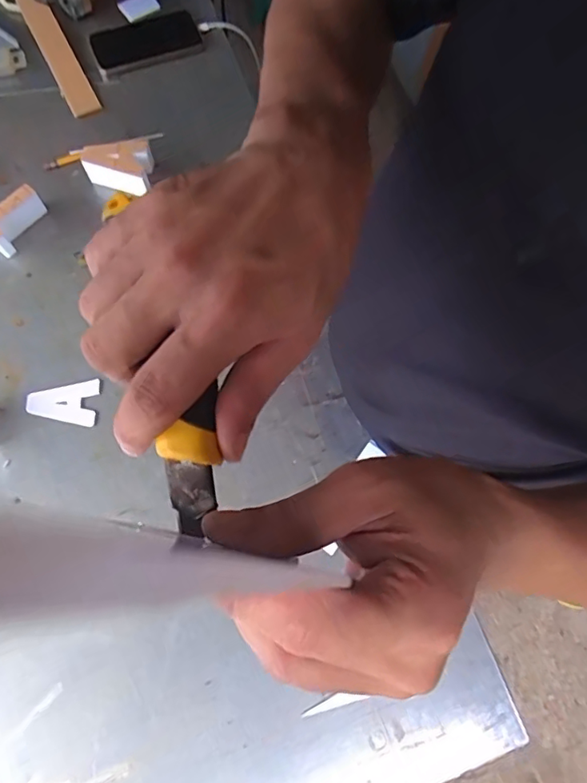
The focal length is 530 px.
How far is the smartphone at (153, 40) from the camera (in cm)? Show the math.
Edge pixels: (94, 57), (197, 26)
True size across the view ≈ 16.2 cm
Apparent size = √((197 - 94)² + (57 - 26)²) = 108 px
Distance = focal length × true size / apparent size = 530 × 16.2 / 108 = 79.5 cm
